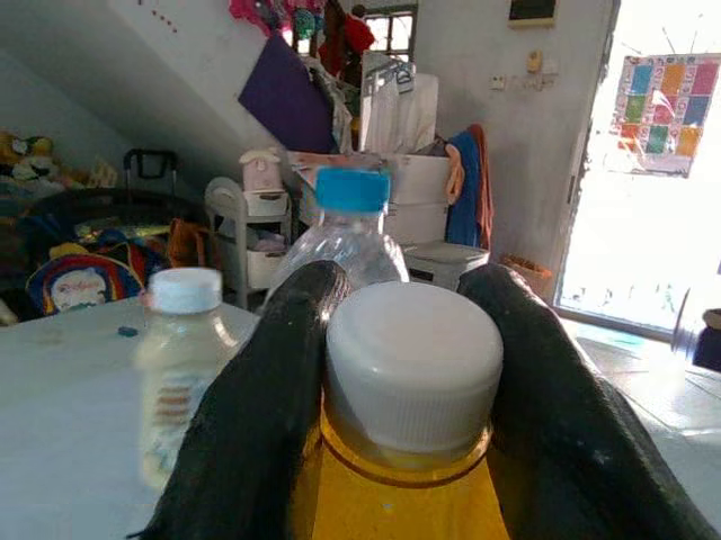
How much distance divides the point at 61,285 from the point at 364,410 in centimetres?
156.2

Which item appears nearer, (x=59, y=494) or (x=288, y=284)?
(x=288, y=284)

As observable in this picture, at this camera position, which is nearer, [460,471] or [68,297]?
[460,471]

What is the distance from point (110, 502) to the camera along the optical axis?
0.278 m

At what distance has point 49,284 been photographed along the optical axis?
4.400 feet

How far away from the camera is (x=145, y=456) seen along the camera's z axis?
0.281 meters

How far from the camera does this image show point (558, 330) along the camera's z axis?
0.069 meters

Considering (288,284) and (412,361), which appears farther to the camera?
(288,284)

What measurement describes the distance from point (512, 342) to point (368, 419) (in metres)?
0.024

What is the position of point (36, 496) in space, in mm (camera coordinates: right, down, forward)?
(-198, 142, 280)

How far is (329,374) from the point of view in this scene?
68 millimetres

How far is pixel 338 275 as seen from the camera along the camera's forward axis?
0.297 ft

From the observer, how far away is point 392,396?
6.2cm

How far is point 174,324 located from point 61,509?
5.37 inches

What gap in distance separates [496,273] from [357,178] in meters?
0.105

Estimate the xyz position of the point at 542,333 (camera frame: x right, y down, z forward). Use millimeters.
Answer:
(27, 10, 69)

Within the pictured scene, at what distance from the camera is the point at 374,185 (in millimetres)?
184

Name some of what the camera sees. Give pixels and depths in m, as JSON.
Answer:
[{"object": "orange bottle", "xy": [399, 449], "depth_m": 0.065}]
